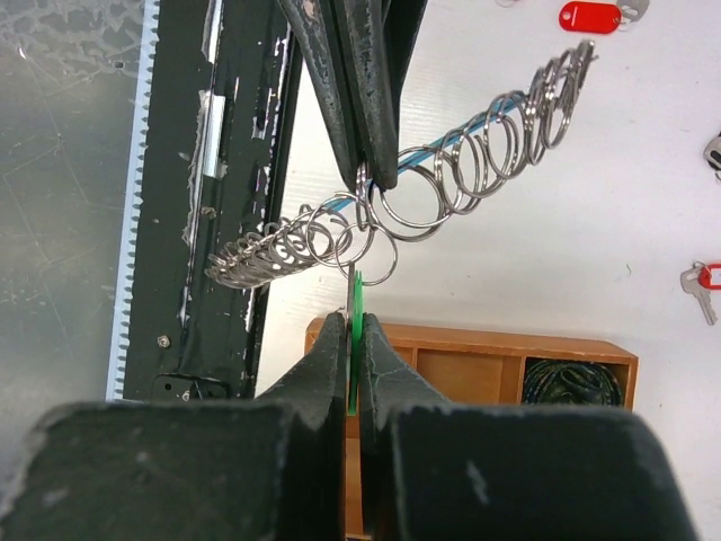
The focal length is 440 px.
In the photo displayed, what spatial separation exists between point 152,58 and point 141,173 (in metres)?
0.099

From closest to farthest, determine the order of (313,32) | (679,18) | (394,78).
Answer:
(313,32) → (394,78) → (679,18)

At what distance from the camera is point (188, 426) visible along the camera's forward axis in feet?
0.110

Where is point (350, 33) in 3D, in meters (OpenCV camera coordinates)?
(-0.002, -0.051, 0.094)

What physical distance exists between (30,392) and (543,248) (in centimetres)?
49.2

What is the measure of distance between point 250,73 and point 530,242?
0.281 m

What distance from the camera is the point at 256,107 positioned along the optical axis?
0.378m

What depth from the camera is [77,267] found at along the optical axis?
0.399m

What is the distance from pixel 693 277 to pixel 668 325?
4.5 centimetres

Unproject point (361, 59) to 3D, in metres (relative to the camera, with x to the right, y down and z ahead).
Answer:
(0.000, -0.047, 0.096)

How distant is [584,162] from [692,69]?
112mm

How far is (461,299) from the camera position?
0.386 m

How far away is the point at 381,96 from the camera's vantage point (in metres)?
0.101

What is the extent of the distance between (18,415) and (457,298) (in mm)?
430

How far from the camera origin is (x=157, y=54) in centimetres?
37.6

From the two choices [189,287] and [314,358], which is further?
[189,287]

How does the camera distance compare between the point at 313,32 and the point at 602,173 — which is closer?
the point at 313,32

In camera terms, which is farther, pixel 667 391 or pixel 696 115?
pixel 667 391

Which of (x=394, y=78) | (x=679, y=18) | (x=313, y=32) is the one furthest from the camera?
(x=679, y=18)

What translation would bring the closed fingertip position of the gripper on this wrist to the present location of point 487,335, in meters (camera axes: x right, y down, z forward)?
(0.110, 0.037, 0.224)

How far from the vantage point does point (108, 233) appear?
0.394 m

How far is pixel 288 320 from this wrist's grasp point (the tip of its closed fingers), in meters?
0.257

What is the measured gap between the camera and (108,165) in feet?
1.273

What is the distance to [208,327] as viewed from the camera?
0.399 meters

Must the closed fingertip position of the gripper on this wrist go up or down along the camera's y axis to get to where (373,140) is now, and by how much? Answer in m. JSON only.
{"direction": "up", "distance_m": 0.049}

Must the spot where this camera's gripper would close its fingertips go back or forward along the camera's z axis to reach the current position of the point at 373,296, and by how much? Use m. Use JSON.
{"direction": "forward", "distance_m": 0.241}

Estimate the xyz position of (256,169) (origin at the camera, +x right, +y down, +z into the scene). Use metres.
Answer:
(-0.091, -0.089, 0.383)
